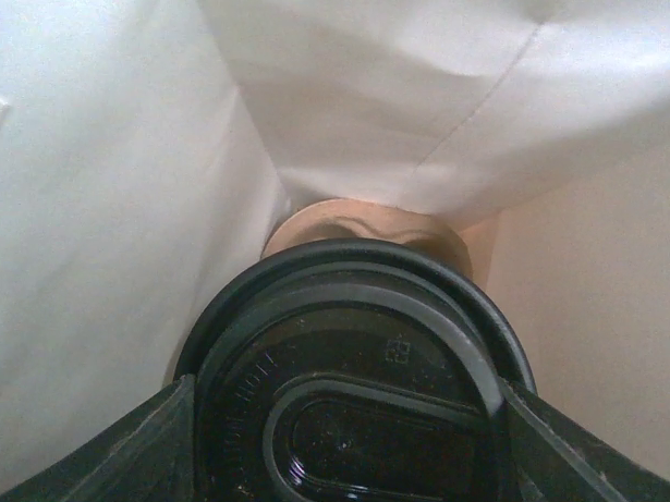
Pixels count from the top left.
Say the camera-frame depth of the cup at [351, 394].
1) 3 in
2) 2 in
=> 1
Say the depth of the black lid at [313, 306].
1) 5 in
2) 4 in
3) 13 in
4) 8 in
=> 2
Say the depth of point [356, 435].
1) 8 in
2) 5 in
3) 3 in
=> 3
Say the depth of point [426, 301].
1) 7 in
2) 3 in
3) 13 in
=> 2
